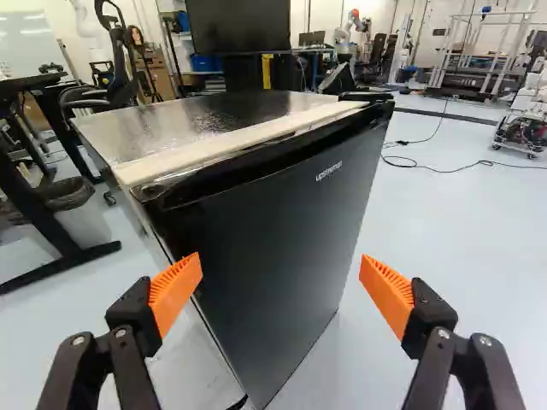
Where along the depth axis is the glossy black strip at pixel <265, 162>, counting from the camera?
223 mm.
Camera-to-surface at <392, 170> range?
1941 mm.
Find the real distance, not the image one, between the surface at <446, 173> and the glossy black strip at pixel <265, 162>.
2281 mm.
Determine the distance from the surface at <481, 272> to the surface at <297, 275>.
1183 mm.
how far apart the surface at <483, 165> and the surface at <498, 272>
1548 mm.
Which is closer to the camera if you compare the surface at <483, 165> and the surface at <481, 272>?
The surface at <481, 272>.
